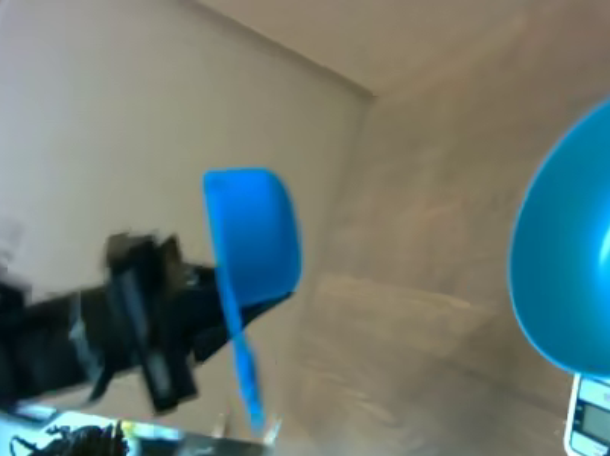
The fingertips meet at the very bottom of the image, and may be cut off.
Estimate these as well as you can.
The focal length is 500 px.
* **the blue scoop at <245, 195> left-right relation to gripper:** left
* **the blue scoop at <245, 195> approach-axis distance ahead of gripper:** 199 millimetres
